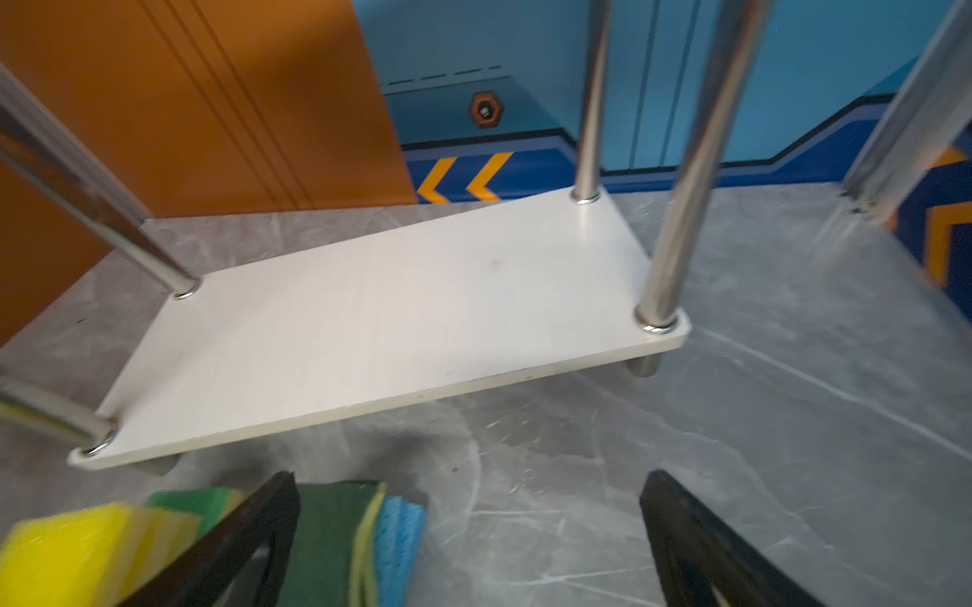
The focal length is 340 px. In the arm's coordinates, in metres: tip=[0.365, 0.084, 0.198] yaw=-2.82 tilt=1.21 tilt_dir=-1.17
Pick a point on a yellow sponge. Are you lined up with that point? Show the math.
Yellow sponge: at (86, 547)
Spot straight below the gripper: (523, 570)
Gap right in the picture ≈ -0.230 m
Gap up in the picture ≈ 0.005 m
Picture right, in the arm's axes = (cos(yaw), sin(yaw)) = (cos(-2.82), sin(-2.82)) = (-0.949, -0.316)
Picture up, in the arm's axes = (-sin(yaw), cos(yaw)) = (0.316, -0.949)
Move = gap right * picture right + gap up * picture up = -0.230 * (-0.949, -0.316) + 0.005 * (0.316, -0.949) = (0.220, 0.068) m
New position = tip + move = (0.365, 0.084) + (0.220, 0.068) = (0.585, 0.152) m
Length of the move = sqrt(0.220^2 + 0.068^2) = 0.230 m
Lined up (within 0.02 m)? 0.230 >= 0.02, so no
